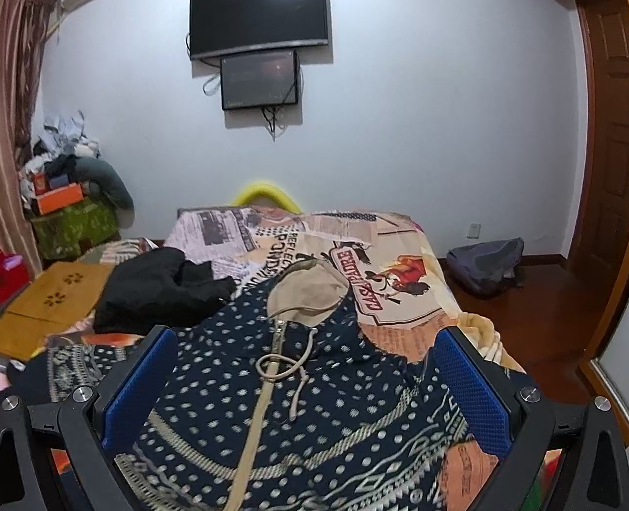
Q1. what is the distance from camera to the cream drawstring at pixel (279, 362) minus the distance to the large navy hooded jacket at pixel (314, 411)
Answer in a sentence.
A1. Depth-wise, the cream drawstring at pixel (279, 362) exceeds the large navy hooded jacket at pixel (314, 411) by 0.08 metres.

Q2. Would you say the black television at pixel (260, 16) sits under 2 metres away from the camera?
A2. Yes

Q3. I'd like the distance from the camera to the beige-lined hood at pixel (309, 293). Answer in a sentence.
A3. The beige-lined hood at pixel (309, 293) is at a depth of 0.52 metres.

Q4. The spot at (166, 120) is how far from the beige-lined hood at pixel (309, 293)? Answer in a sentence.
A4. The spot at (166, 120) lies at a distance from the beige-lined hood at pixel (309, 293) of about 1.46 metres.

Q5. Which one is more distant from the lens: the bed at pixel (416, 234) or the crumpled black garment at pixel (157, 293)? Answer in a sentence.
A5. From the camera's viewpoint, the farther of the bed at pixel (416, 234) and the crumpled black garment at pixel (157, 293) is the bed.

